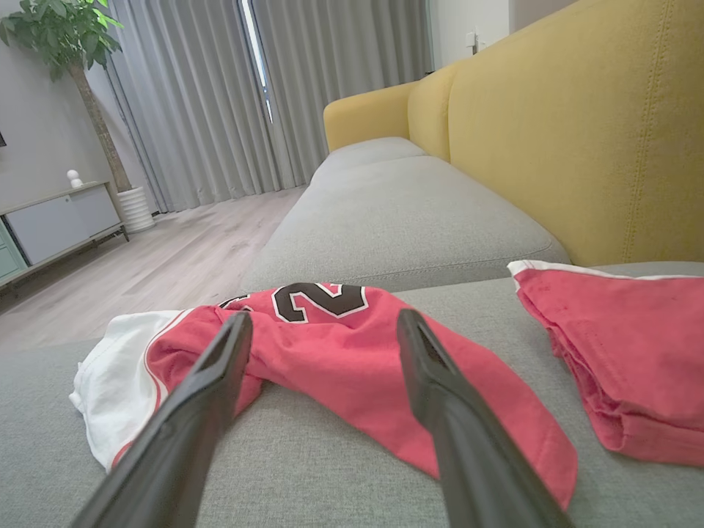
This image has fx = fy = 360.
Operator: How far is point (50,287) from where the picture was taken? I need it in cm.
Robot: 201.7 cm
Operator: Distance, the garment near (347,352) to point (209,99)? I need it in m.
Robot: 3.852 m
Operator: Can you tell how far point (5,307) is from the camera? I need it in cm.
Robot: 183.3 cm
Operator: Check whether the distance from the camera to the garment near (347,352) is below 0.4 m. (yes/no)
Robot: yes
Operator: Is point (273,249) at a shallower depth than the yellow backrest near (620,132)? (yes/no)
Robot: no
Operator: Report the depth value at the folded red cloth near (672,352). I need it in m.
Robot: 0.205 m
